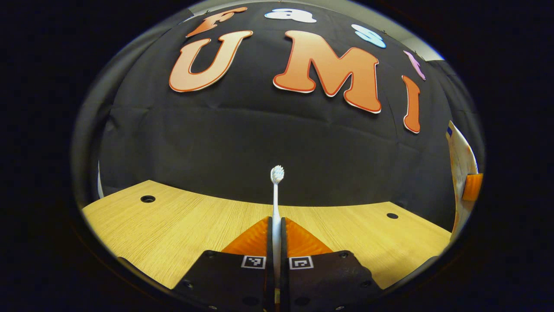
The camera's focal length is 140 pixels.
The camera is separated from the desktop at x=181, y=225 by 0.246 m.
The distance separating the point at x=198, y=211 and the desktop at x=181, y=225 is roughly 0.085 m.
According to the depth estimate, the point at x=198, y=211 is 0.330 m from the camera.
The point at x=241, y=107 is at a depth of 0.354 m.
